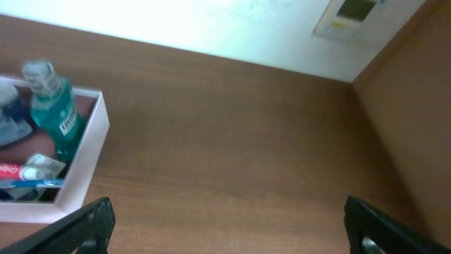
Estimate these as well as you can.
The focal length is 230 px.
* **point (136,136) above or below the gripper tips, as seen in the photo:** above
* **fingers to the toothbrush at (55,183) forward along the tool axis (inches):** 7
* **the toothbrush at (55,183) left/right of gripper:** left
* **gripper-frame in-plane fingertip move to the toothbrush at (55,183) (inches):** 9 left, then 5 down
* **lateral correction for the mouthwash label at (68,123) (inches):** 9 left
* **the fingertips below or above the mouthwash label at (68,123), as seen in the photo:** below
